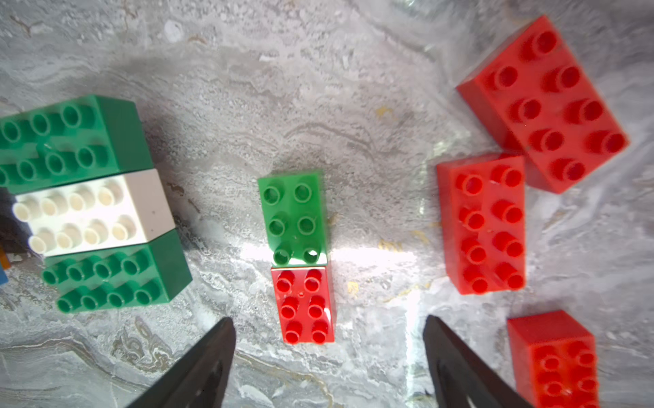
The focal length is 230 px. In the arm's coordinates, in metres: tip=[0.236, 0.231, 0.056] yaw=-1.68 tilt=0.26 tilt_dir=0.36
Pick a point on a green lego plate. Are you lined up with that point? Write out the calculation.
Green lego plate: pixel (291, 197)
Going straight down, the gripper lands at: (338, 265)
Offset right in the picture ≈ -0.023 m
Offset up in the picture ≈ 0.045 m
Picture right, in the arm's axes = (cos(yaw), sin(yaw)) = (cos(-1.68), sin(-1.68)) = (-0.109, -0.994)
Picture up, in the arm's axes = (-sin(yaw), cos(yaw)) = (0.994, -0.109)
Move = offset right · picture right + offset up · picture up = -0.023 · (-0.109, -0.994) + 0.045 · (0.994, -0.109) = (0.047, 0.018) m
Goal = tip + move = (0.236, 0.231) + (0.047, 0.018) = (0.283, 0.249) m
Distance to move = √(0.047² + 0.018²) = 0.050 m
Lined up (within 0.02 m)? 0.050 ≥ 0.02, so no
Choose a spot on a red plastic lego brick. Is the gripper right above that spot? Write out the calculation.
Red plastic lego brick: pixel (530, 94)
Going straight down, the gripper lands at: (338, 265)
Offset right in the picture ≈ 0.081 m
Offset up in the picture ≈ 0.090 m
Picture right, in the arm's axes = (cos(yaw), sin(yaw)) = (cos(-1.68), sin(-1.68)) = (-0.109, -0.994)
Picture up, in the arm's axes = (-sin(yaw), cos(yaw)) = (0.994, -0.109)
Move = offset right · picture right + offset up · picture up = 0.081 · (-0.109, -0.994) + 0.090 · (0.994, -0.109) = (0.081, -0.090) m
Goal = tip + move = (0.236, 0.231) + (0.081, -0.090) = (0.317, 0.141) m
Distance to move = √(0.081² + (-0.090)²) = 0.121 m
Lined up (within 0.02 m)? 0.121 ≥ 0.02, so no
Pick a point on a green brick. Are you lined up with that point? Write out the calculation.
Green brick: pixel (76, 140)
Going straight down, the gripper lands at: (338, 265)
Offset right in the picture ≈ -0.115 m
Offset up in the picture ≈ 0.071 m
Picture right, in the arm's axes = (cos(yaw), sin(yaw)) = (cos(-1.68), sin(-1.68)) = (-0.109, -0.994)
Picture up, in the arm's axes = (-sin(yaw), cos(yaw)) = (0.994, -0.109)
Move = offset right · picture right + offset up · picture up = -0.115 · (-0.109, -0.994) + 0.071 · (0.994, -0.109) = (0.083, 0.107) m
Goal = tip + move = (0.236, 0.231) + (0.083, 0.107) = (0.319, 0.338) m
Distance to move = √(0.083² + 0.107²) = 0.135 m
Lined up (within 0.02 m)? 0.135 ≥ 0.02, so no
